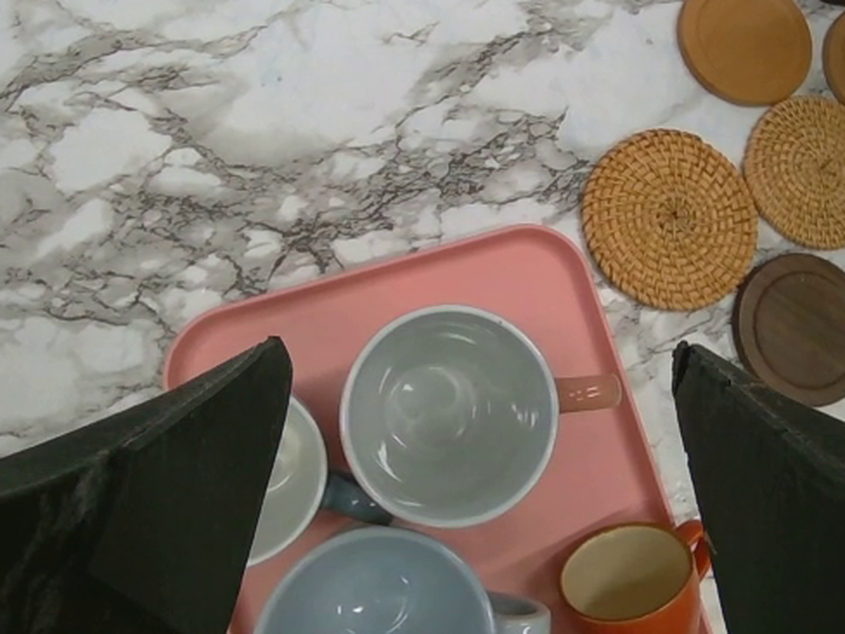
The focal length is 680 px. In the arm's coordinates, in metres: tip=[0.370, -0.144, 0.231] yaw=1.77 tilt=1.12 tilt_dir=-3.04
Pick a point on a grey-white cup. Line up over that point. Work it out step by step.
Grey-white cup: pixel (383, 605)
Spot straight below the gripper: (423, 403)
Gap right in the image ≈ -0.015 m
Gap up in the image ≈ -0.087 m
Image right, in the arm's axes = (cos(yaw), sin(yaw)) = (cos(1.77), sin(1.77)) = (-0.198, 0.980)
Image up, in the arm's axes = (-sin(yaw), cos(yaw)) = (-0.980, -0.198)
Move = gap right * image right + gap up * image up = -0.015 * (-0.198, 0.980) + (-0.087) * (-0.980, -0.198) = (0.088, 0.003) m
New position = tip + move = (0.370, -0.144) + (0.088, 0.003) = (0.458, -0.141) m
Length of the move = sqrt(0.088^2 + 0.003^2) = 0.088 m
Lined up before moving (within 0.02 m)? 0.088 >= 0.02, so no
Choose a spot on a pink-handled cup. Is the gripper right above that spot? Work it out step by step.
Pink-handled cup: pixel (456, 401)
Spot straight below the gripper: (423, 403)
Gap right in the image ≈ 0.015 m
Gap up in the image ≈ 0.001 m
Image right, in the arm's axes = (cos(yaw), sin(yaw)) = (cos(1.77), sin(1.77)) = (-0.198, 0.980)
Image up, in the arm's axes = (-sin(yaw), cos(yaw)) = (-0.980, -0.198)
Move = gap right * image right + gap up * image up = 0.015 * (-0.198, 0.980) + 0.001 * (-0.980, -0.198) = (-0.004, 0.015) m
New position = tip + move = (0.370, -0.144) + (-0.004, 0.015) = (0.366, -0.129) m
Length of the move = sqrt((-0.004)^2 + 0.015^2) = 0.016 m
Lined up (within 0.02 m)? 0.016 < 0.02, so yes
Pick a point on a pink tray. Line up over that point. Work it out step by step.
Pink tray: pixel (525, 274)
Spot straight below the gripper: (423, 403)
Gap right in the image ≈ 0.055 m
Gap up in the image ≈ 0.071 m
Image right, in the arm's axes = (cos(yaw), sin(yaw)) = (cos(1.77), sin(1.77)) = (-0.198, 0.980)
Image up, in the arm's axes = (-sin(yaw), cos(yaw)) = (-0.980, -0.198)
Move = gap right * image right + gap up * image up = 0.055 * (-0.198, 0.980) + 0.071 * (-0.980, -0.198) = (-0.080, 0.040) m
New position = tip + move = (0.370, -0.144) + (-0.080, 0.040) = (0.290, -0.104) m
Length of the move = sqrt((-0.080)^2 + 0.040^2) = 0.089 m
Lined up before moving (within 0.02 m)? 0.089 >= 0.02, so no
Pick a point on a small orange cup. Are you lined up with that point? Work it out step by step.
Small orange cup: pixel (629, 582)
Spot straight below the gripper: (423, 403)
Gap right in the image ≈ 0.099 m
Gap up in the image ≈ -0.083 m
Image right, in the arm's axes = (cos(yaw), sin(yaw)) = (cos(1.77), sin(1.77)) = (-0.198, 0.980)
Image up, in the arm's axes = (-sin(yaw), cos(yaw)) = (-0.980, -0.198)
Move = gap right * image right + gap up * image up = 0.099 * (-0.198, 0.980) + (-0.083) * (-0.980, -0.198) = (0.062, 0.113) m
New position = tip + move = (0.370, -0.144) + (0.062, 0.113) = (0.432, -0.031) m
Length of the move = sqrt(0.062^2 + 0.113^2) = 0.129 m
Lined up (within 0.02 m)? 0.129 >= 0.02, so no
